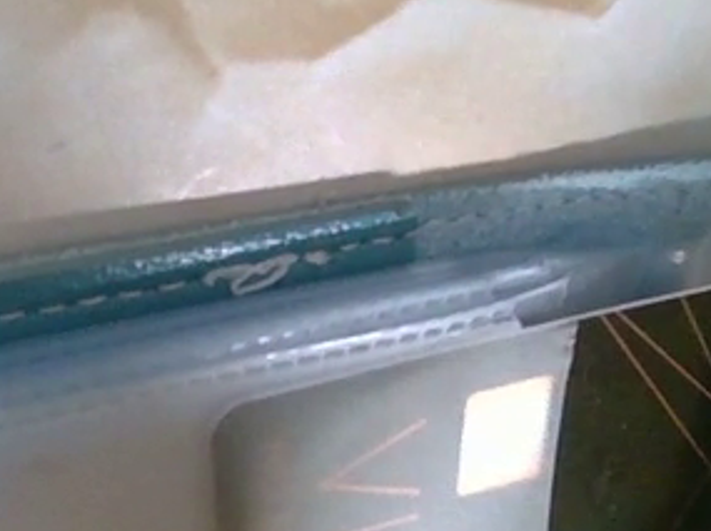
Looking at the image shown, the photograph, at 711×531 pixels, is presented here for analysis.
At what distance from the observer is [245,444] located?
7.6cm

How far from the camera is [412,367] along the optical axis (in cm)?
8.0

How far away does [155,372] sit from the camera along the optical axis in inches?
2.80

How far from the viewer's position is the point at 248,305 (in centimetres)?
7.6

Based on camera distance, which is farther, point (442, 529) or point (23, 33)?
point (442, 529)

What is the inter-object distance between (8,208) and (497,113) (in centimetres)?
4.1

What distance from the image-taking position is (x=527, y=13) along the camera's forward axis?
3.27 inches

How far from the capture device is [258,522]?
8.0 cm

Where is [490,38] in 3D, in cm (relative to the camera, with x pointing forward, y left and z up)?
(8.2, -1.0, 1.8)

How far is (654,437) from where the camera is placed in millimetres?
96

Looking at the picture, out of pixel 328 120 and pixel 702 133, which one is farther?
pixel 702 133

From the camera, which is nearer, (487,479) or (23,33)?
(23,33)

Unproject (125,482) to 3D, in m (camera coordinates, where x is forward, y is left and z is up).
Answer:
(0.072, 0.017, -0.016)

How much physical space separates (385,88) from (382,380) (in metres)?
0.02

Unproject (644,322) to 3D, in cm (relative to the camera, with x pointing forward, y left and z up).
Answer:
(9.0, -2.5, -0.5)

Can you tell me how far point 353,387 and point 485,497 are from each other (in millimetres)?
20

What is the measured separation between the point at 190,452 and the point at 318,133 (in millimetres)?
27

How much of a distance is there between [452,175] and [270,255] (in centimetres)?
1.8

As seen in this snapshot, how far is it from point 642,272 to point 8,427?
0.06 m

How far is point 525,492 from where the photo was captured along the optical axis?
92 millimetres

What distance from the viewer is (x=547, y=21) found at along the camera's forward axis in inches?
3.32
